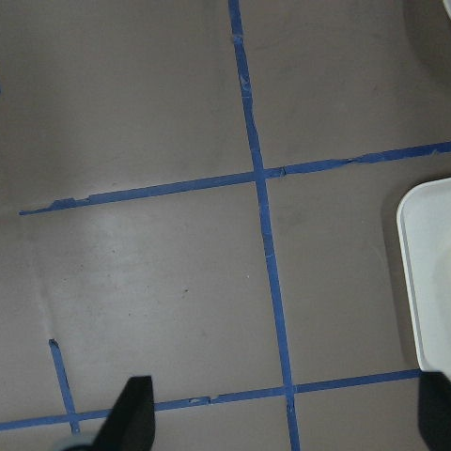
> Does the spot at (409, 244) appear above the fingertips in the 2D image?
Yes.
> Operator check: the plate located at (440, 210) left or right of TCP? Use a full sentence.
The lateral correction needed for the plate located at (440, 210) is to the right.
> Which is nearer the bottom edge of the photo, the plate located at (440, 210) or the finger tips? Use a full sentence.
The finger tips are nearer the bottom of the photo than the plate located at (440, 210).
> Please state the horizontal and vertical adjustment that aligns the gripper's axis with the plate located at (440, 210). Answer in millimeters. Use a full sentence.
The alignment correction needed for the plate located at (440, 210) in gripper coordinates is 179 mm right and 41 mm up.
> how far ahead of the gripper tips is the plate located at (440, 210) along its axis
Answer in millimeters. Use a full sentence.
The forward distance from the fingertips along the gripper's pointing direction to the plate located at (440, 210) is 290 mm.
